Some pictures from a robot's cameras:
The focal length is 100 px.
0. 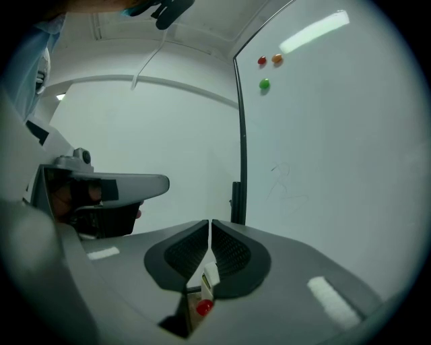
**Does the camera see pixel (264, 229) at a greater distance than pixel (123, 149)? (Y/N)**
N

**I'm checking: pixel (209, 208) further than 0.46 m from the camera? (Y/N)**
Y

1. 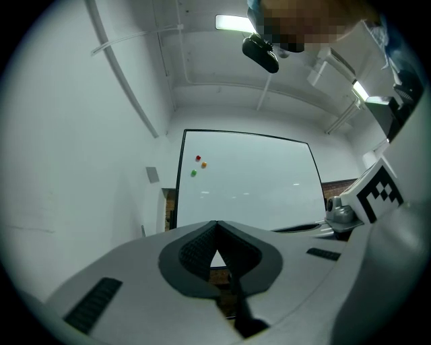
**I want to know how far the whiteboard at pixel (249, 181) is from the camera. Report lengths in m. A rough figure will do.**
0.61 m

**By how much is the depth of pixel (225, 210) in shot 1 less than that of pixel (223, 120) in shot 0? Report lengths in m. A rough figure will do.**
0.49 m

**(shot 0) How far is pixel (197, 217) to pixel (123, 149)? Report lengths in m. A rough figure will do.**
0.78 m

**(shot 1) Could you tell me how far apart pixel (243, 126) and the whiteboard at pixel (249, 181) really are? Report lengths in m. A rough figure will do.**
1.41 m

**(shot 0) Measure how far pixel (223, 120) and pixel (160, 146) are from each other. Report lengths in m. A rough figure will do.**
0.70 m

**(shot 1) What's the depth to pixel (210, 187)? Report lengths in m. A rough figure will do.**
0.57 m

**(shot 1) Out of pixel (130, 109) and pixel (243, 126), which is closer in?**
pixel (130, 109)

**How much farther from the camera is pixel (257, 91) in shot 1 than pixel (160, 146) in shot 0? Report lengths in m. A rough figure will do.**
0.80 m

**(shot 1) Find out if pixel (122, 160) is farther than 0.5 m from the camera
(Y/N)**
Y

